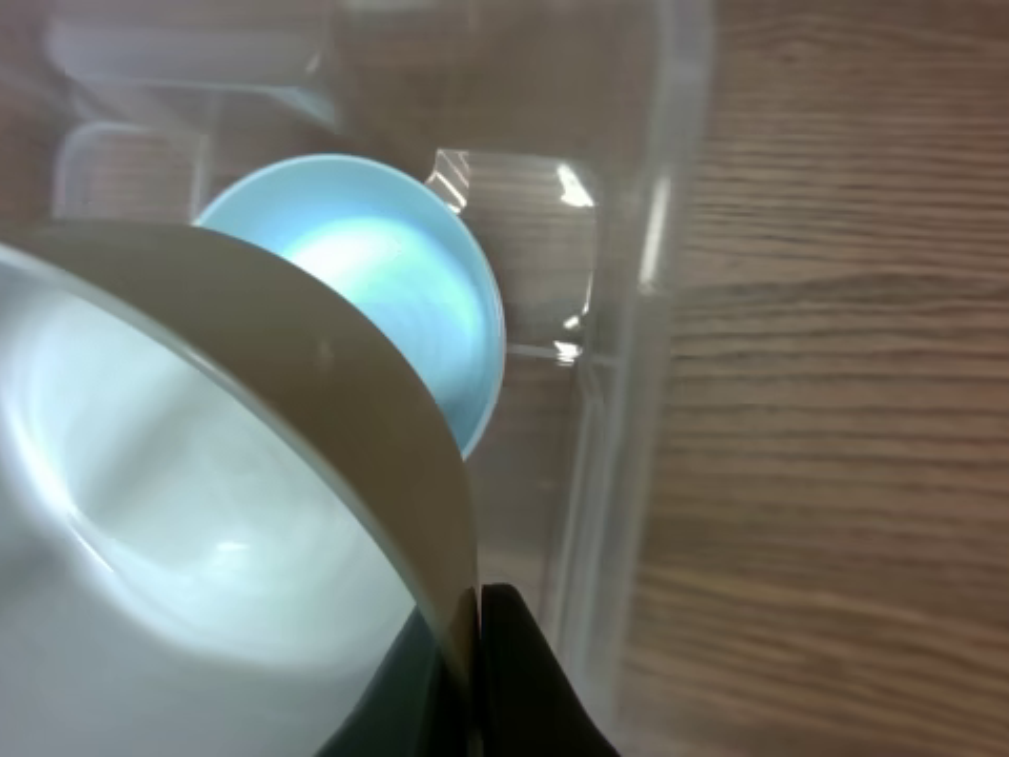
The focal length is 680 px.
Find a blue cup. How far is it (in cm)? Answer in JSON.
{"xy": [331, 211], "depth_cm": 24.5}
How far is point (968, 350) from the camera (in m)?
0.242
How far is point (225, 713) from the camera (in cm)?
12.9
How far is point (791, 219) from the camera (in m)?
0.252
